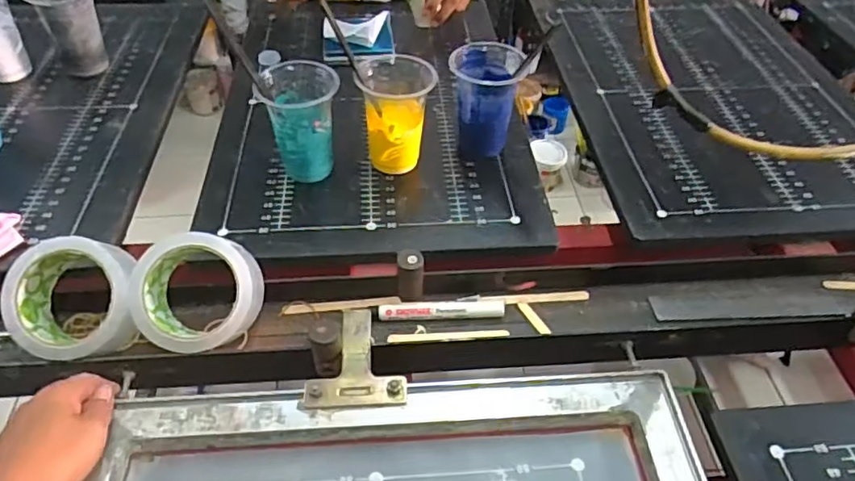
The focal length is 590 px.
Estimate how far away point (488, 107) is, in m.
0.68
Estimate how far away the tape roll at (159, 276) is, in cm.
51.6
